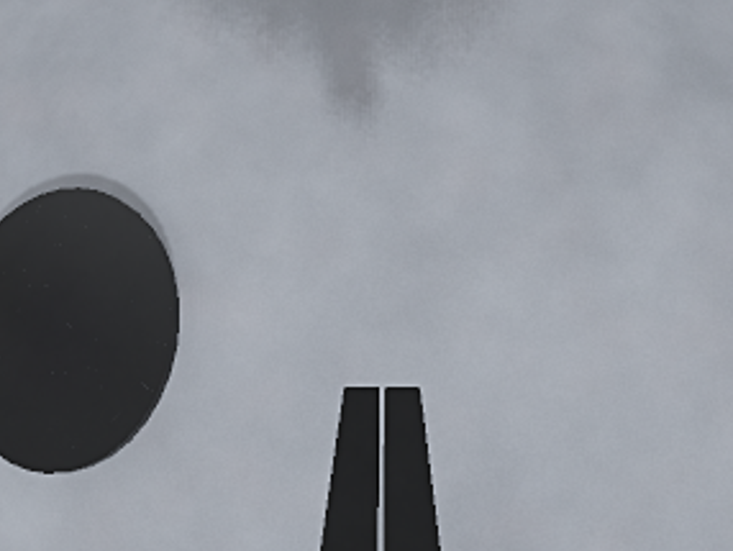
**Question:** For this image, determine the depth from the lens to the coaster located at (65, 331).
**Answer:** approx. 8 inches

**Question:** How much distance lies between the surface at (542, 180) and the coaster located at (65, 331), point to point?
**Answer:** approx. 6 inches

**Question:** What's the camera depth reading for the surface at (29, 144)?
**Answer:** approx. 9 inches

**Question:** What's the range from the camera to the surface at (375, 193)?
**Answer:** approx. 8 inches

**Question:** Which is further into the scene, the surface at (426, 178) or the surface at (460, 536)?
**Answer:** the surface at (426, 178)

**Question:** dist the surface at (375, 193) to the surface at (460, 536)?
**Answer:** approx. 4 inches

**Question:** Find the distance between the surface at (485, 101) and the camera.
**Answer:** approx. 8 inches

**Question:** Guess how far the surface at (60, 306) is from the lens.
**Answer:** approx. 8 inches

